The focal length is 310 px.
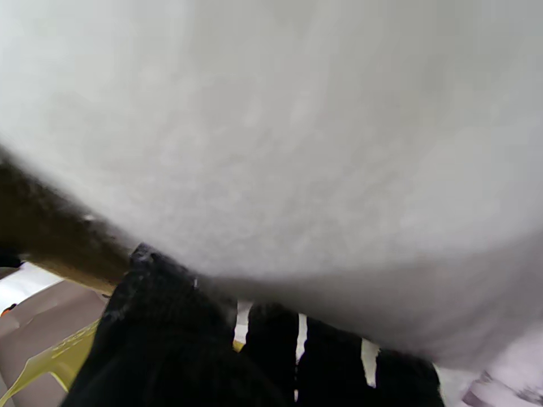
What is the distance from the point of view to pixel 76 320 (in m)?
0.81

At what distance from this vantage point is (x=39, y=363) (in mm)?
290

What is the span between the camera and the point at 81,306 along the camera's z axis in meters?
0.86

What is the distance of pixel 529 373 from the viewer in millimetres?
137

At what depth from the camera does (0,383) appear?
24.82 inches

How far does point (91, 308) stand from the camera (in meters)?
0.85
